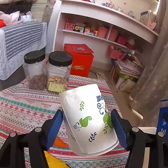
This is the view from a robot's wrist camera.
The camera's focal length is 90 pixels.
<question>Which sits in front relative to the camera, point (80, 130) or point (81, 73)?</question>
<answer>point (80, 130)</answer>
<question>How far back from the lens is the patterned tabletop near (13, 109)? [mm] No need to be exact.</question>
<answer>274</answer>
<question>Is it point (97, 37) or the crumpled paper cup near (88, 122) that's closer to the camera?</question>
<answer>crumpled paper cup near (88, 122)</answer>
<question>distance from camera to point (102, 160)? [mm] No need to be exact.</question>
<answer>214</answer>
